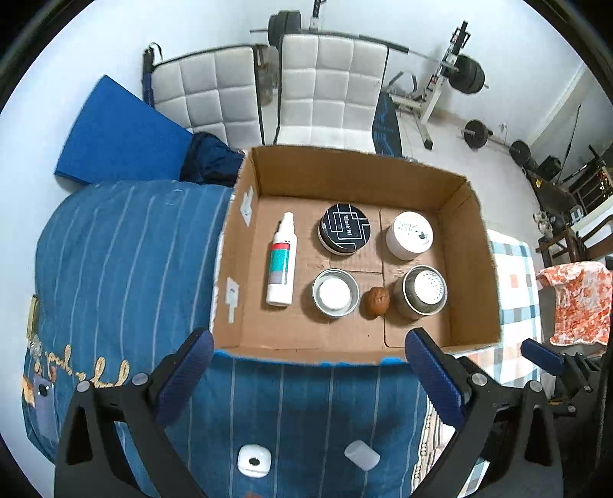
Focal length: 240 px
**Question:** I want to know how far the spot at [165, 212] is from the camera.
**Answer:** 34.0 cm

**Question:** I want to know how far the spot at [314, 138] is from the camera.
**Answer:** 85.3 cm

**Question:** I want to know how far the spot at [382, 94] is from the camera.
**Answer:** 138.2 cm

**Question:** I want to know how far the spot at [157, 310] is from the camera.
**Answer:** 29.0 cm

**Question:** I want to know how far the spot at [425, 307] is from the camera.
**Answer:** 27.1 cm

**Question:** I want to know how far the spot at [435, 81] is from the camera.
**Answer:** 118.9 cm

